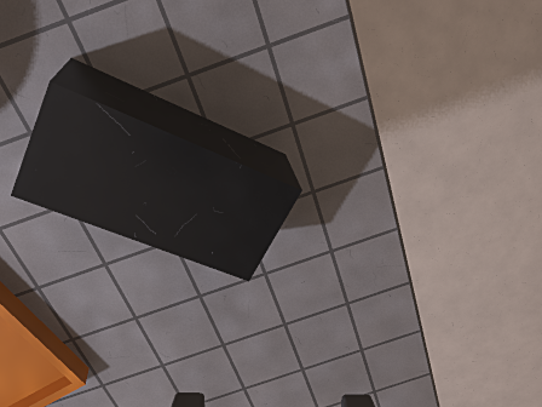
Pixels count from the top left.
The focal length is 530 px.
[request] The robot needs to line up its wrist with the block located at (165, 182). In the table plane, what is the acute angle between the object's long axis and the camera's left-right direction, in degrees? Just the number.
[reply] 28
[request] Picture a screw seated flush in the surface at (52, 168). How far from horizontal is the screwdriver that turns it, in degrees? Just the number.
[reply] 90
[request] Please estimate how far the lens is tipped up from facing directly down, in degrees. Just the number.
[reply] 28
